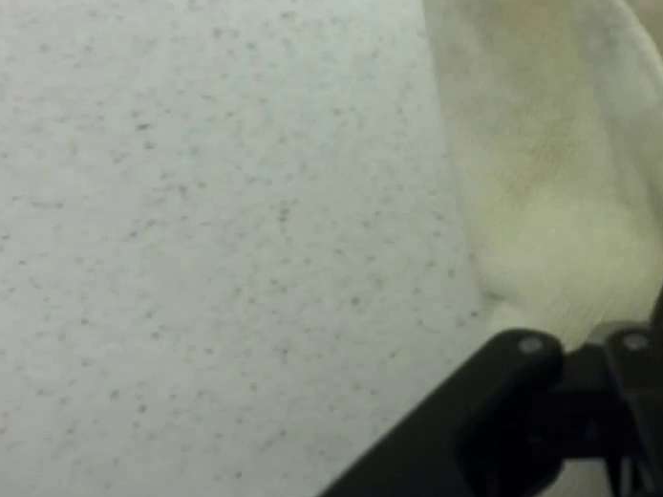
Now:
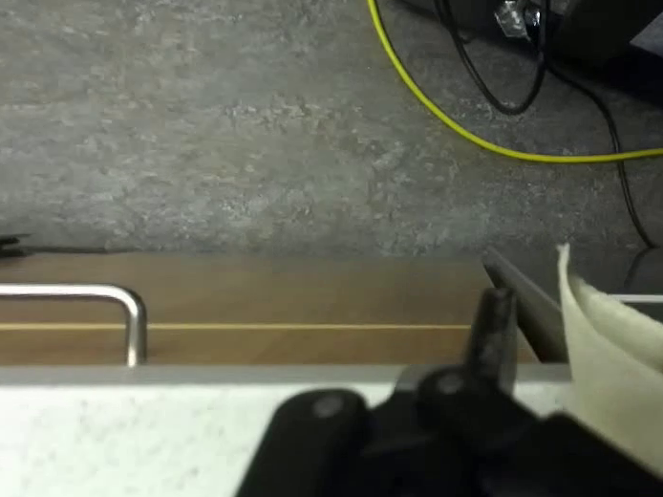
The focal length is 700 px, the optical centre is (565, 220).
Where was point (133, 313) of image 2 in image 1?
out of view
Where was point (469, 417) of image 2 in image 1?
on the gripper
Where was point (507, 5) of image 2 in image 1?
out of view
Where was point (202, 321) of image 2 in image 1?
out of view
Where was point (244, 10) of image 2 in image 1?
out of view
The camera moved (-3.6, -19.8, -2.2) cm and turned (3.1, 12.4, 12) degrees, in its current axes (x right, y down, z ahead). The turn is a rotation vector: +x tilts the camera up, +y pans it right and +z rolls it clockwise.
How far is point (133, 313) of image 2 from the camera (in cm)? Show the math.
Same point in image 1: out of view, so can't triangulate
Depth by eye: about 30.4 cm
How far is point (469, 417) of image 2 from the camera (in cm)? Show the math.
Same point in image 1: it moves with the camera, so can't triangulate
Depth by eye: about 10.6 cm
